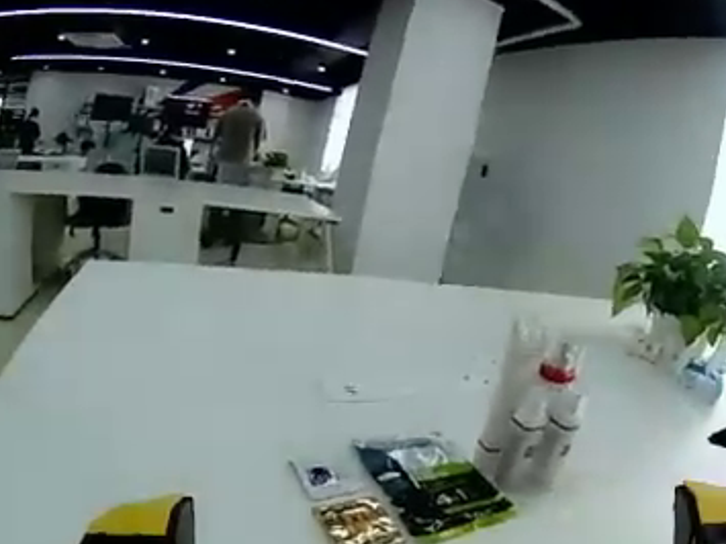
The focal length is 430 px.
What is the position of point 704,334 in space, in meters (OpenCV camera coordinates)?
(0.787, 0.135, 0.768)

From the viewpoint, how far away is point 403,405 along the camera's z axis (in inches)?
21.31

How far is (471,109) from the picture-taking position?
2775 millimetres

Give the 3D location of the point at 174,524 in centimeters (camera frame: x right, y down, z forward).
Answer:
(-4.8, 5.9, 8.5)

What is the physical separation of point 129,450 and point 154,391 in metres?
0.117

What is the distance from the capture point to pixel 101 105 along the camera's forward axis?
421.5 cm

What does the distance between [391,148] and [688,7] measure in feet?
7.593

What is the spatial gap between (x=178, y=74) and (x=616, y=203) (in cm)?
577.6

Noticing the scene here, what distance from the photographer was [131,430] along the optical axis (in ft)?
1.263

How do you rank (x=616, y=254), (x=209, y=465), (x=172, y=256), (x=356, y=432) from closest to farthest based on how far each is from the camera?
(x=209, y=465) → (x=356, y=432) → (x=172, y=256) → (x=616, y=254)

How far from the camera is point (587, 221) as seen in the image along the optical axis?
2.617 metres

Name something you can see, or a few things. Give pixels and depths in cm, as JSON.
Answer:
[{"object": "potted plant", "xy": [688, 275], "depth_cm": 80.1}, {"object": "flat white strip", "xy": [369, 389], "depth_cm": 57.1}, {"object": "white table", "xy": [162, 397], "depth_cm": 45.6}, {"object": "pillar", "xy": [420, 133], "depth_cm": 271.9}]

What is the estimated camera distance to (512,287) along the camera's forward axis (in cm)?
320.2

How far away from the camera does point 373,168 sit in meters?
2.700

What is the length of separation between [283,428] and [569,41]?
3.583 m

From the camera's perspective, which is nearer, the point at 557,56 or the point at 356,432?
the point at 356,432

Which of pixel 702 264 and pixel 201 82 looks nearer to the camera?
pixel 702 264

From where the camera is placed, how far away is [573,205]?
2.733m
